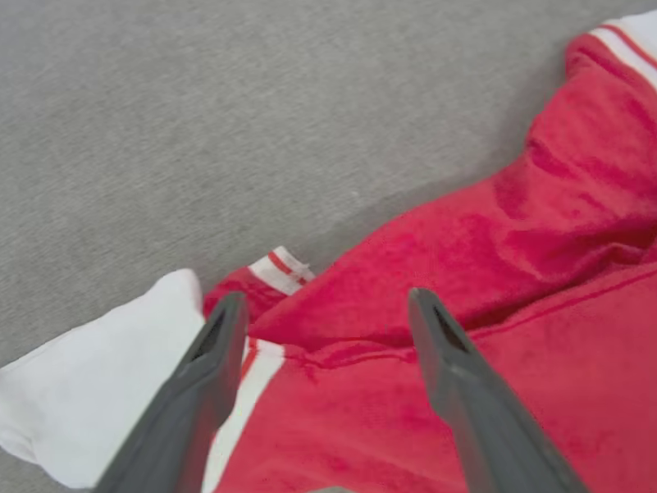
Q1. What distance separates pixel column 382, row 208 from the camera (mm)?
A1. 191 millimeters

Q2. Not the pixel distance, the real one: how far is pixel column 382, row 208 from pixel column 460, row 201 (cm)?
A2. 3.7 centimeters

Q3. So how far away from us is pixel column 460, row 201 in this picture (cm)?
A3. 16.9 centimeters

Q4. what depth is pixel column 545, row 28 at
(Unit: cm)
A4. 19.1 centimeters

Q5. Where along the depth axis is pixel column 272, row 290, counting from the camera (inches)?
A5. 7.3 inches

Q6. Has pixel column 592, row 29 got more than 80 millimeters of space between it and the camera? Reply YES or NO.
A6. YES

